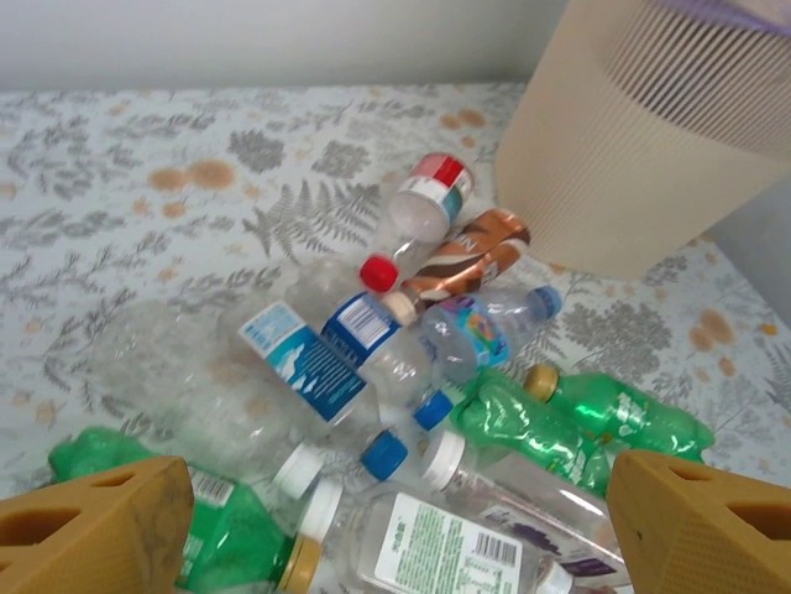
In this wrist-camera shot, is the blue label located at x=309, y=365 to the right or the left of the green plastic bottle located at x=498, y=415?
[a] right
[b] left
-> [b] left
Does the blue label measure over 0.8 inches across?
[a] No
[b] Yes
-> [b] Yes
